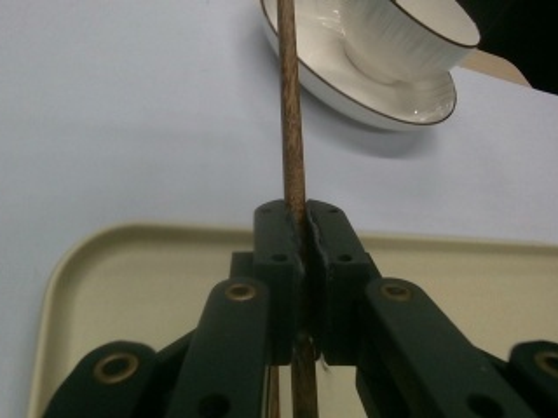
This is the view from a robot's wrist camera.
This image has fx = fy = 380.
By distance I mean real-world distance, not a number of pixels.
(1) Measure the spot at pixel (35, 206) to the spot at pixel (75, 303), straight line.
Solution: 0.050 metres
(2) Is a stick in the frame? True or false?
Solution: True
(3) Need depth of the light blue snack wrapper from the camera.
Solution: Not found
